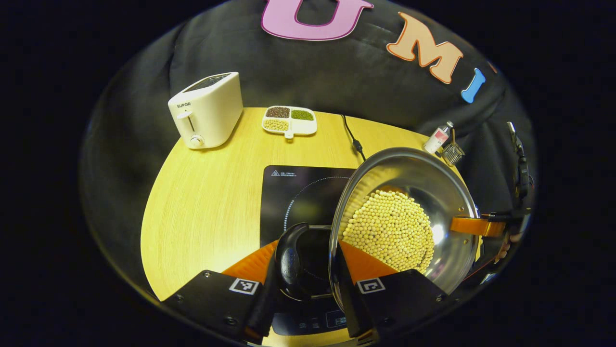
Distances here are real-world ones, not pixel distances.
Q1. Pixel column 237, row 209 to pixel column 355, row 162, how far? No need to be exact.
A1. about 289 millimeters

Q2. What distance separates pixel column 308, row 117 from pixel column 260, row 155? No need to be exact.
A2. about 214 millimeters

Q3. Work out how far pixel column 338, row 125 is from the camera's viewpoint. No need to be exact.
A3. about 457 millimeters

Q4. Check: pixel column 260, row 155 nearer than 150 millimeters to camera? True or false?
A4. false

